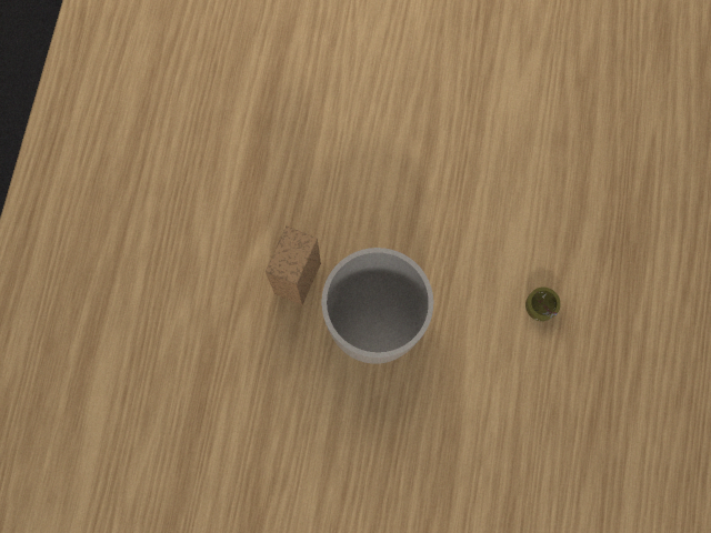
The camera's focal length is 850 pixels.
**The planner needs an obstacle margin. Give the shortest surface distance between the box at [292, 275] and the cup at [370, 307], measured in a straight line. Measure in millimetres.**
About 19 millimetres

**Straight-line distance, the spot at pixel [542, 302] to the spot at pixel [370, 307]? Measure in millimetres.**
About 160 millimetres

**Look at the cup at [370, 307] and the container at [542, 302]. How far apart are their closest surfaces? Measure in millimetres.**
About 95 millimetres

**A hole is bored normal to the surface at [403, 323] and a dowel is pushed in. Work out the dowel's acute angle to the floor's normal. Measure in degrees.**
About 0 deg

